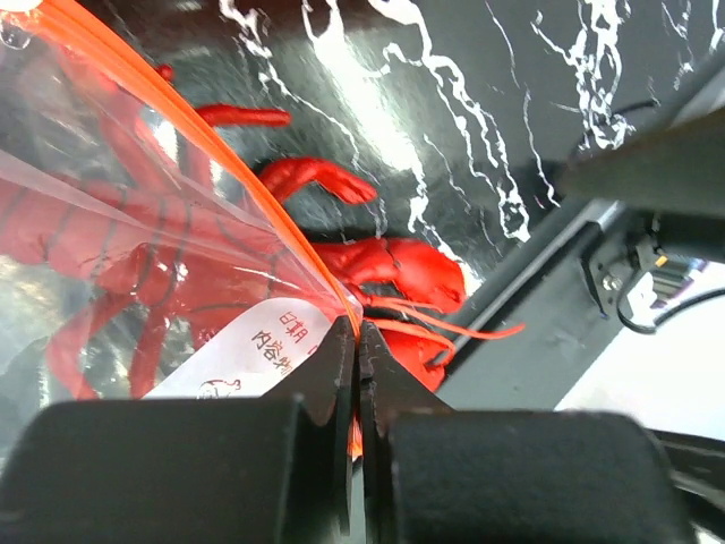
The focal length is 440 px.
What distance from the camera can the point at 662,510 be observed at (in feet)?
0.100

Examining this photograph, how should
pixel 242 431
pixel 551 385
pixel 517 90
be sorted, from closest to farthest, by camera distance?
pixel 242 431 < pixel 517 90 < pixel 551 385

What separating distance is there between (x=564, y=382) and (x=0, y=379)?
1.265 ft

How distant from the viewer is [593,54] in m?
0.306

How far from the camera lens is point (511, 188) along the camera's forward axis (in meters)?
0.300

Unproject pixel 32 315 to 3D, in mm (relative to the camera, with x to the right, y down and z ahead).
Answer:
(-133, 16, 176)

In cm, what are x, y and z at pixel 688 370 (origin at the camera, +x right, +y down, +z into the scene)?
(37.1, 10.7, 50.0)

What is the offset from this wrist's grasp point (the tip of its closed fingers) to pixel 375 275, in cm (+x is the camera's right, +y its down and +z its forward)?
(0.8, -1.9, 7.7)

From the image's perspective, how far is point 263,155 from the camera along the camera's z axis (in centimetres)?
21.6

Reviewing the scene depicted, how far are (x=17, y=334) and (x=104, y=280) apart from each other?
0.039 m

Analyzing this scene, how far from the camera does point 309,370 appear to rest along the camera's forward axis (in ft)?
0.331

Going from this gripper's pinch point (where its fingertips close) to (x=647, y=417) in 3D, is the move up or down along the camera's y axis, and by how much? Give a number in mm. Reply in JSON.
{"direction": "down", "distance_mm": 136}

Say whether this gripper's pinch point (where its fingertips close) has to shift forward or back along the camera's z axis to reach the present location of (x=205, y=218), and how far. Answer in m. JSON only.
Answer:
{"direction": "forward", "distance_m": 0.033}

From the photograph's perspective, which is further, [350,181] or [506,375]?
[506,375]

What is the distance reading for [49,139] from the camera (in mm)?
162

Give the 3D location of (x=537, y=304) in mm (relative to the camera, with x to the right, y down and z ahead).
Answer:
(135, 22, 342)

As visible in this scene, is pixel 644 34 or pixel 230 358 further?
pixel 644 34

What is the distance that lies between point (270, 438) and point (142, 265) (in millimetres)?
168

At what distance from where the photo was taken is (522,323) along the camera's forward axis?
33.9 cm

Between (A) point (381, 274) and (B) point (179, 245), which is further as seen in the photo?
(A) point (381, 274)

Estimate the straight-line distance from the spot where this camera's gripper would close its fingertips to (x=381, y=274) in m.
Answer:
0.082

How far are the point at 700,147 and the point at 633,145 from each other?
0.016 meters

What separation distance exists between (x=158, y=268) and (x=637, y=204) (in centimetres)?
18.1

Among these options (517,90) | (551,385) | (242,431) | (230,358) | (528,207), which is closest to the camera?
(242,431)

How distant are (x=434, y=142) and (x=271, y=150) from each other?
99mm

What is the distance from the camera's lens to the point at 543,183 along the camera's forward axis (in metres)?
0.313

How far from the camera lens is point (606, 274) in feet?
1.181
